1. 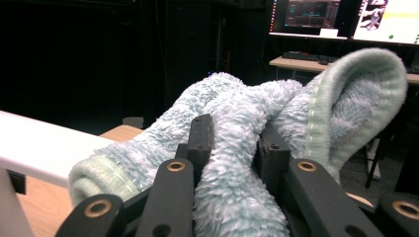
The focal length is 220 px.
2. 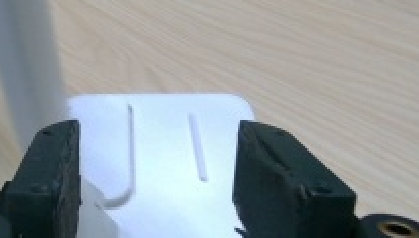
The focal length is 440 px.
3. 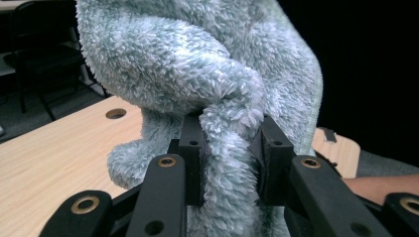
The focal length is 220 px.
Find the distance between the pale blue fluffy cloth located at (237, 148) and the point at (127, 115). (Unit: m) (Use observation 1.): 1.89m.
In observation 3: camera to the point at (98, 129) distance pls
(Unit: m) 0.48m.
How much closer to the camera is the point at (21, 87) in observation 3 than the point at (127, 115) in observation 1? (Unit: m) 0.38m.
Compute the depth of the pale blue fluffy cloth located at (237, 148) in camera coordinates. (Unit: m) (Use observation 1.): 0.08m.
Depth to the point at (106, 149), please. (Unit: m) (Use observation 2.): 0.24m.
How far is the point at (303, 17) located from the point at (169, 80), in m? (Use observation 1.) 1.19m.
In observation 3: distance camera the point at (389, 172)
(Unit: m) 1.18m.
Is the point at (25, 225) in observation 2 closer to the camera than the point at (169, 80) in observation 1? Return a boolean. True
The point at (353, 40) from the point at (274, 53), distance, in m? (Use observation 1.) 0.59m.
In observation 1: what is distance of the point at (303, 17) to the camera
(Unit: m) 1.67m.
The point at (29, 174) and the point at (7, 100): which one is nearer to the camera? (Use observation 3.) The point at (29, 174).
